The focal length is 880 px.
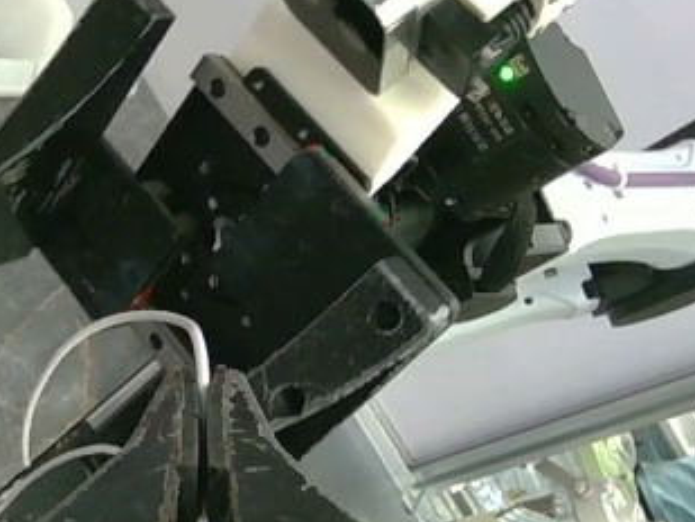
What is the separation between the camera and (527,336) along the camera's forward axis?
0.899 meters

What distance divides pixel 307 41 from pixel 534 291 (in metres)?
0.364

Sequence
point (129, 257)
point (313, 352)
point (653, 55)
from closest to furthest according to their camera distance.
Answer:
point (313, 352) < point (129, 257) < point (653, 55)

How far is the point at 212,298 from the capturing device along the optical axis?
26.9cm

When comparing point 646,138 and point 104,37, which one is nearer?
point 104,37

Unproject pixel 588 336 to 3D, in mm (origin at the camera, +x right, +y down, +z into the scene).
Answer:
(225, 72, 879)

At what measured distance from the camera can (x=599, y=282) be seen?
1.898 feet

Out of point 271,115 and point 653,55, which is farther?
point 653,55

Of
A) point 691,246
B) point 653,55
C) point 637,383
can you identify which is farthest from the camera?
point 637,383

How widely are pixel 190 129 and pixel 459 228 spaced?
131mm

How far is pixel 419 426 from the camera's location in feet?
3.179

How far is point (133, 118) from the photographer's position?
831 mm

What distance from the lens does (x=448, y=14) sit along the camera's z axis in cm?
21.5

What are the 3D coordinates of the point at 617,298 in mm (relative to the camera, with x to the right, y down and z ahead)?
(166, 24, 581)

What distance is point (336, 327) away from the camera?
0.734ft

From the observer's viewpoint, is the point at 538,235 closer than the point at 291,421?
No

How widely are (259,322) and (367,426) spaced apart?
0.706m

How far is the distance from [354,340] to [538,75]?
10.9 cm

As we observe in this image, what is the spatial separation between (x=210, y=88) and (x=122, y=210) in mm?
48

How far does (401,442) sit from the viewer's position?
3.206ft

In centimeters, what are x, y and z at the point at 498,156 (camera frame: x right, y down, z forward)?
(4.7, -3.3, 29.4)

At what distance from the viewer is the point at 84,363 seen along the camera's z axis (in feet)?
2.098
